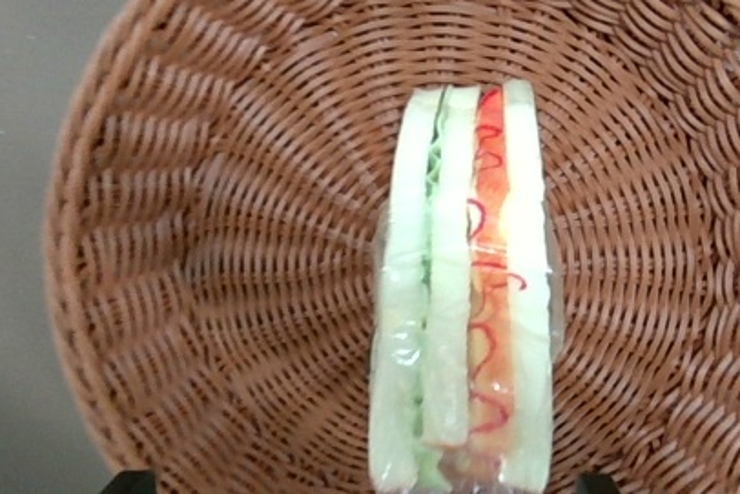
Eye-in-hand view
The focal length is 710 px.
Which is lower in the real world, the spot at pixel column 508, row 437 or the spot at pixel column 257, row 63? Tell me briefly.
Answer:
The spot at pixel column 257, row 63 is lower.
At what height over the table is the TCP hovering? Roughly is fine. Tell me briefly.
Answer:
The tips are 15 centimeters up.
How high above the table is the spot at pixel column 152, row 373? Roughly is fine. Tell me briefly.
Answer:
It's 3 centimeters up.
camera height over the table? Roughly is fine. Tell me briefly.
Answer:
It's 30 centimeters up.
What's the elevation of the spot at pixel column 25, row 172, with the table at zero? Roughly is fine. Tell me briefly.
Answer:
Its height is 0 centimeters.
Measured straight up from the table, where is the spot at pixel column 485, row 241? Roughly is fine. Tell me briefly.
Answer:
It's 9 centimeters up.
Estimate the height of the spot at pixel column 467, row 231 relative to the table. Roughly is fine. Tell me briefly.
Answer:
Its height is 8 centimeters.
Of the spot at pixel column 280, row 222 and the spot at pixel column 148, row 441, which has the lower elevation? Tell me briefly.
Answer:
The spot at pixel column 280, row 222 is lower.
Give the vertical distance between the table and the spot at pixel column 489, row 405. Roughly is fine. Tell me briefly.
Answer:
It's 12 centimeters up.
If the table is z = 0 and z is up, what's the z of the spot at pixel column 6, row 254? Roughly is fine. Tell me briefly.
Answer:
It's 0 centimeters up.
